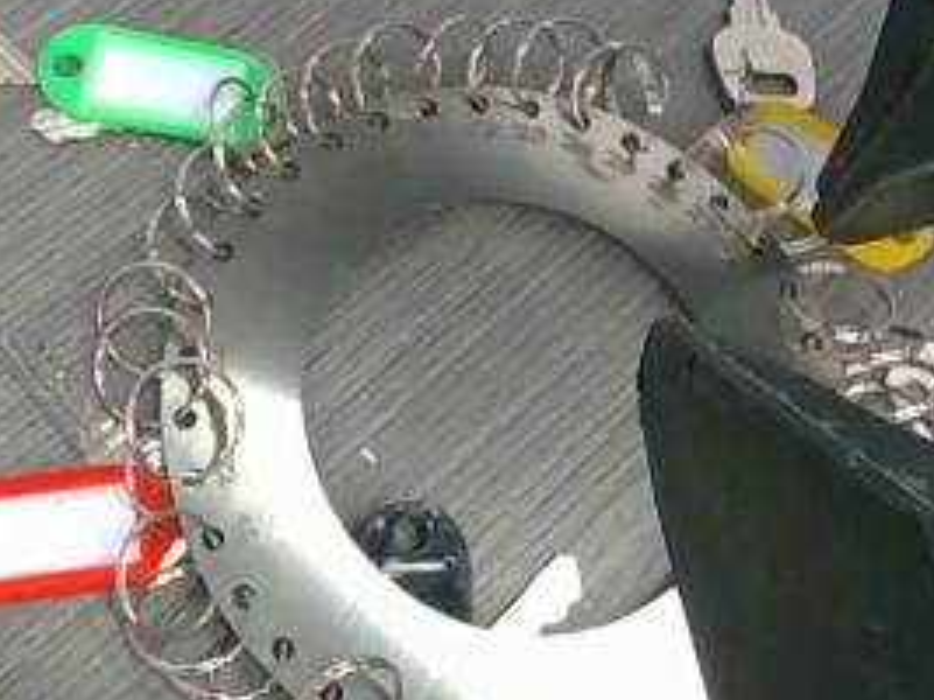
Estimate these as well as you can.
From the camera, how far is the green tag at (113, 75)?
10.9 inches
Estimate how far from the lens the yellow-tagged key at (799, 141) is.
11.8 inches
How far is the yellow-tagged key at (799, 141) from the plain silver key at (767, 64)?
0.8 inches
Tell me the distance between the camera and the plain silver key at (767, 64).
12.1 inches
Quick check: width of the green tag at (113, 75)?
0.8 inches
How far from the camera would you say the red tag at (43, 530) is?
9.6 inches
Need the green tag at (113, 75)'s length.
1.7 inches
